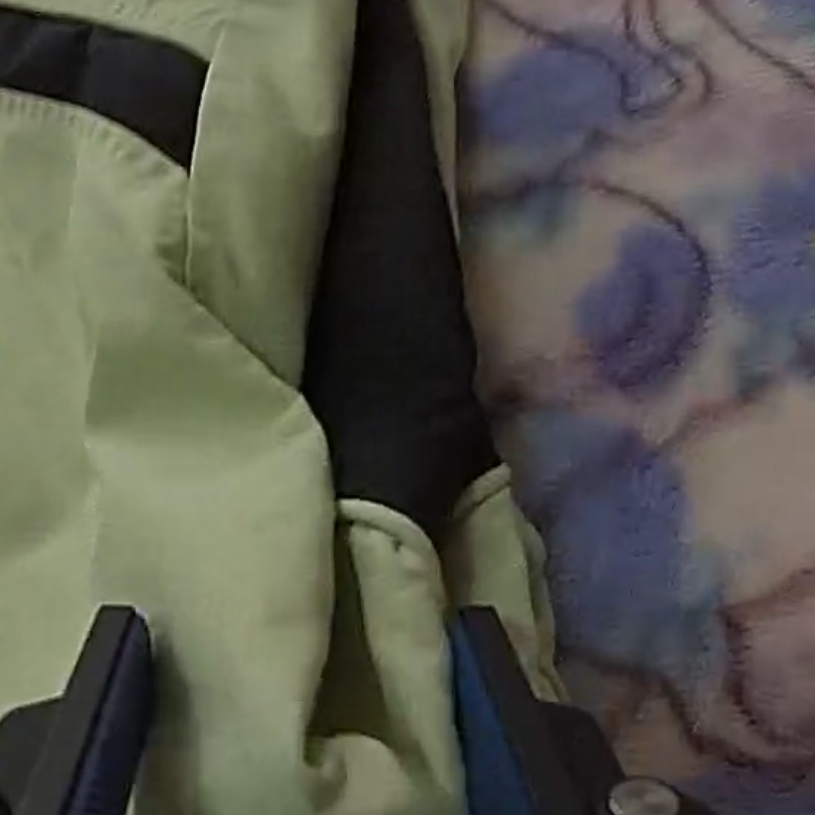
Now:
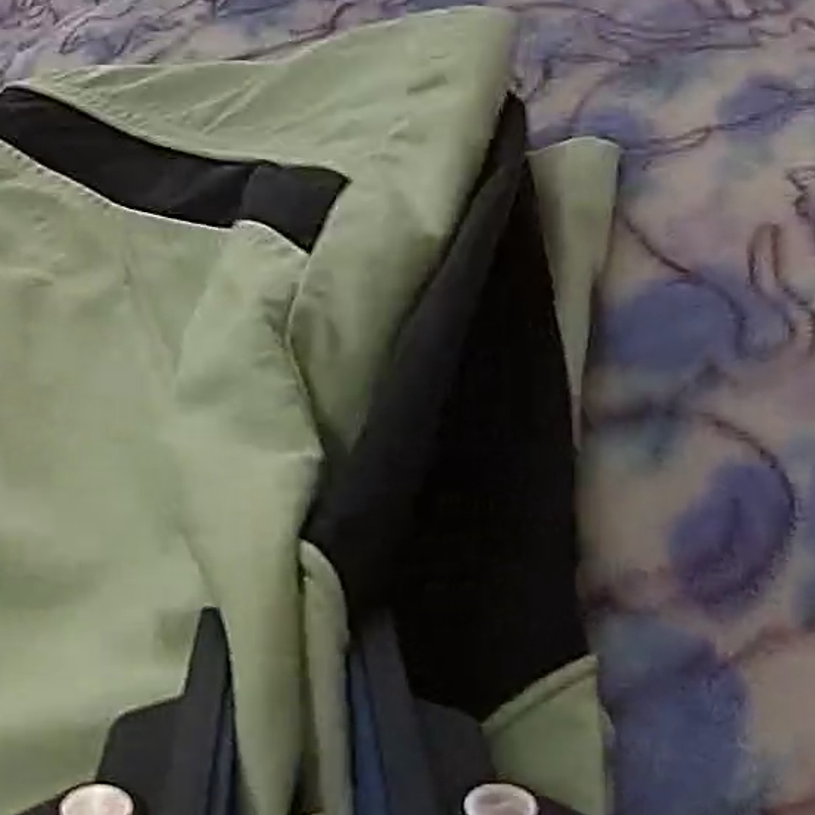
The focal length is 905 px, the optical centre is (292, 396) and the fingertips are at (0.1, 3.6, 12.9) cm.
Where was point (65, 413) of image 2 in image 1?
out of view
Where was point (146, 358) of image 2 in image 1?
out of view
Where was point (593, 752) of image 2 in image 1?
[519, 571]
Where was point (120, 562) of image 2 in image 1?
[8, 460]
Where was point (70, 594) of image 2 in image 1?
out of view
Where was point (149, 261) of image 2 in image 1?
out of view
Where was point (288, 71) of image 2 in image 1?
out of view
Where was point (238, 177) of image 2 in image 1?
[75, 36]
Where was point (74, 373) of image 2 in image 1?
out of view
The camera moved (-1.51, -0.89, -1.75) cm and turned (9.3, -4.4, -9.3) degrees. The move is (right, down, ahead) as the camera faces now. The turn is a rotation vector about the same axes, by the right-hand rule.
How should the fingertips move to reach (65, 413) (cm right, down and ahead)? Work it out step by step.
In image 1: out of view, so can't triangulate
Estimated depth ≈ 23.2 cm
Right of the camera ≈ -6.0 cm
Down from the camera ≈ 0.5 cm
Offset = (right, down, depth) - fingertips = (-6.0, 0.5, 23.2) - (0.1, 3.6, 12.9) = (-6.1, -3.1, 10.3) cm
Would closing now pinch that exact spot? no
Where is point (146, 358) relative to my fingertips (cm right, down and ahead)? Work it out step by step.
In image 1: out of view, so can't triangulate
Estimated depth ≈ 24.0 cm
Right of the camera = (x - centre x) * depth / focal length = (146 - 292) * 24.0 / 905 = -3.9 cm
Down from the camera = (y - centre y) * depth / focal length = (358 - 396) * 24.0 / 905 = -1.0 cm
Offset = (right, down, depth) - fingertips = (-3.9, -1.0, 24.0) - (0.1, 3.6, 12.9) = (-4.0, -4.6, 11.1) cm
Would closing now pinch that exact spot? no
